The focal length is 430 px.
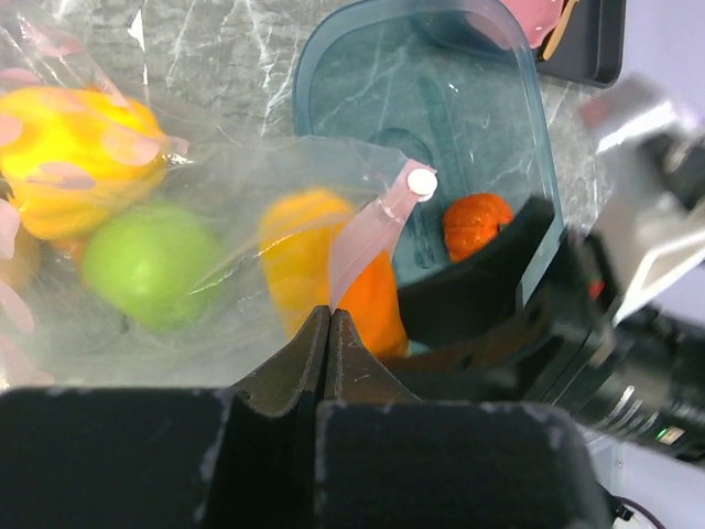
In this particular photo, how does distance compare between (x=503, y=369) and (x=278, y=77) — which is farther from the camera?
(x=278, y=77)

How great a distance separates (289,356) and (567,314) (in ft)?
0.295

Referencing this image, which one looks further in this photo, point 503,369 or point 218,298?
point 218,298

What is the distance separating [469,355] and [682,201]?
0.085m

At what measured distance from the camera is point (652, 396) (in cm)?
16.1

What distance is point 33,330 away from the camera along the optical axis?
0.304m

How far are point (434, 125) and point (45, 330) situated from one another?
38.6 cm

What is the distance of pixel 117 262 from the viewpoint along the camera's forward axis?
0.279 meters

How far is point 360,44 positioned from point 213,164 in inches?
6.93

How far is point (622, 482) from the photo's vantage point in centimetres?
70.4

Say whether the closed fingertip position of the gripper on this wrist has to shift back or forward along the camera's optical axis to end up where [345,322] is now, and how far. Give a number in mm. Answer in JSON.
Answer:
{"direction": "back", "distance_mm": 23}

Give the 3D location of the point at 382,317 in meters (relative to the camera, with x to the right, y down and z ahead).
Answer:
(0.016, 0.025, 0.212)

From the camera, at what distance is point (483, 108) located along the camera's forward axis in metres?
0.475

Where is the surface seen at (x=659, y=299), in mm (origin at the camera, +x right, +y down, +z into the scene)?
(451, 47, 623)

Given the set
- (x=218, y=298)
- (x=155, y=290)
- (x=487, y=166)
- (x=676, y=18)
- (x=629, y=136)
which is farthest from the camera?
(x=676, y=18)

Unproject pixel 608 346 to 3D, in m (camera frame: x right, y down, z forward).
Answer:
(0.082, 0.025, 0.137)

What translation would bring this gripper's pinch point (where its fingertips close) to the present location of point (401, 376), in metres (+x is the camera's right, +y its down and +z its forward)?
(0.026, 0.026, 0.024)

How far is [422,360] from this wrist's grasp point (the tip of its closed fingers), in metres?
0.048

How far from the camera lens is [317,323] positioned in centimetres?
12.5

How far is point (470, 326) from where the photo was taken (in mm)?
234

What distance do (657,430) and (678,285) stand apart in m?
0.554

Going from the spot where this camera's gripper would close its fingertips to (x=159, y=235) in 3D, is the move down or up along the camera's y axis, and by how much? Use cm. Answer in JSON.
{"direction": "up", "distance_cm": 3.9}

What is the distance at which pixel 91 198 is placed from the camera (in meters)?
0.288

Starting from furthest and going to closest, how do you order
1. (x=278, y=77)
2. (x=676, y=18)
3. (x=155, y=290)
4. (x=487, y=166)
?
(x=676, y=18) → (x=487, y=166) → (x=278, y=77) → (x=155, y=290)

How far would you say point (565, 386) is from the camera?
145 millimetres

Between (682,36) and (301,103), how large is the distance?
0.572 metres
